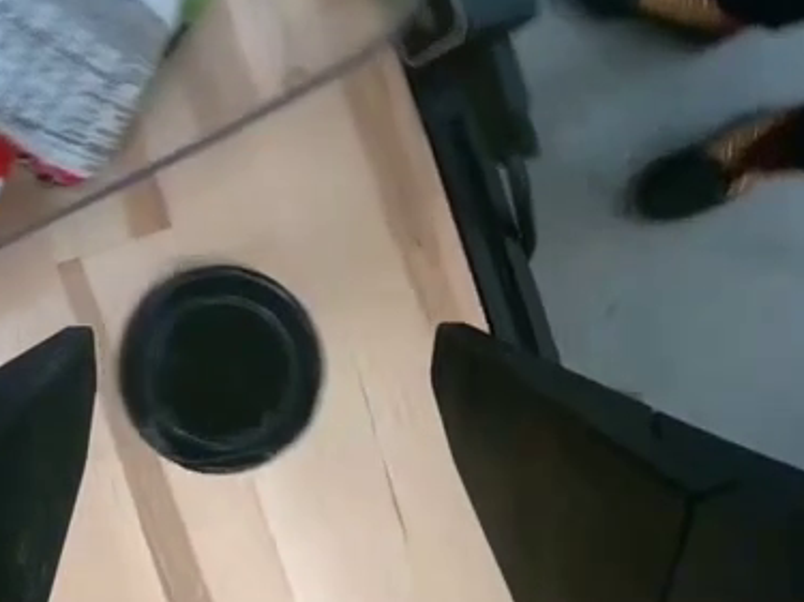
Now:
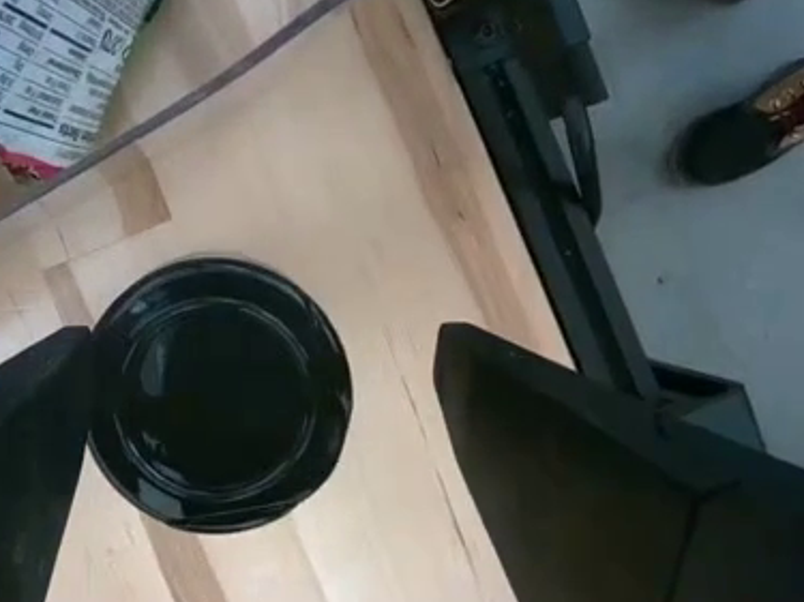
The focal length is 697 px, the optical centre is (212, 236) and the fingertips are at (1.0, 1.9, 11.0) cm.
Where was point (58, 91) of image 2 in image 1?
[90, 115]
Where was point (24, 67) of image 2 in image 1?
[66, 96]
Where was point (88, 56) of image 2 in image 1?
[116, 88]
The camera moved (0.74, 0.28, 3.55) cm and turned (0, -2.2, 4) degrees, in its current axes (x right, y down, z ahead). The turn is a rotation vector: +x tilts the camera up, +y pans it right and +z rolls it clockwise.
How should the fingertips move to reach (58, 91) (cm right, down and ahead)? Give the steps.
Match in image 1: (90, 115)
Lens distortion: small
Without the rotation = (90, 115) rotated by (0, 2.2, -4) degrees = (109, 124)
Parallax in x = 109 - 58 = 51 px
Pixels from centre = 109 - 212 = -103 px
Depth = (focal length * move right - pixels from centre * move ahead) / parallax = (697 * 0.74 - (-103) * 3.55) / 51 = (515.78 - (-365.65)) / 51 = 881.43 / 51 = 17.3 cm
Right of the camera = (x - centre x) * depth / focal length = (58 - 212) * 17.3 / 697 = -3.8 cm
Down from the camera = (y - centre y) * depth / focal length = (91 - 236) * 17.3 / 697 = -3.6 cm
From the fingertips = (right, down, depth) - fingertips = (-3.8, -3.6, 17.3) - (1.0, 1.9, 11.0) = (-4.8, -5.5, 6.3) cm
Would the fingertips close on that exact spot? no
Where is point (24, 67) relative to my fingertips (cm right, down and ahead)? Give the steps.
Match in image 1: (66, 96)
Lens distortion: small
Without the rotation = (66, 96) rotated by (0, 2.2, -4) degrees = (84, 107)
Parallax in x = 84 - 24 = 60 px
Pixels from centre = 84 - 212 = -128 px
Depth = (focal length * move right - pixels from centre * move ahead) / parallax = (697 * 0.74 - (-128) * 3.55) / 60 = (515.78 - (-454.4)) / 60 = 970.18 / 60 = 16.2 cm
Right of the camera = (x - centre x) * depth / focal length = (24 - 212) * 16.2 / 697 = -4.4 cm
Down from the camera = (y - centre y) * depth / focal length = (67 - 236) * 16.2 / 697 = -3.9 cm
From the fingertips = (right, down, depth) - fingertips = (-4.4, -3.9, 16.2) - (1.0, 1.9, 11.0) = (-5.4, -5.8, 5.2) cm
Would the fingertips close on that exact spot? no
